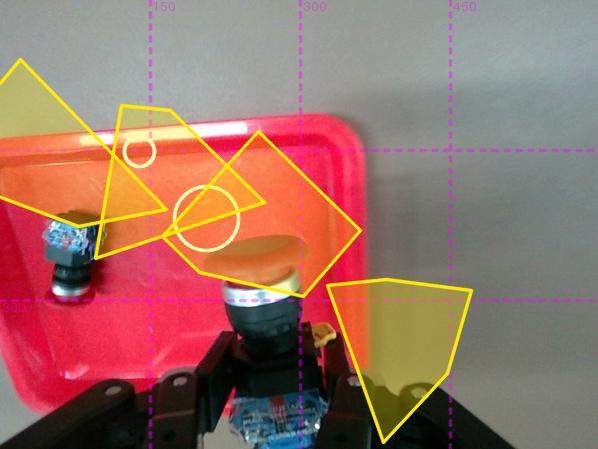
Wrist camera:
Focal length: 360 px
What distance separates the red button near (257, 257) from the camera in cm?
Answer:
12.7
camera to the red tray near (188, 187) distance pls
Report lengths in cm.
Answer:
30.6
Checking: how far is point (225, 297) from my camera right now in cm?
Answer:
13.1
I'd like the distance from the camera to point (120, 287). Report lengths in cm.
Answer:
33.7
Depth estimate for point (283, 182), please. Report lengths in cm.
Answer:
30.1
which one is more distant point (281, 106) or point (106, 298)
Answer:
point (106, 298)
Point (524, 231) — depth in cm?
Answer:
30.7
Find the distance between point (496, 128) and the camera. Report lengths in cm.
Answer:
28.4
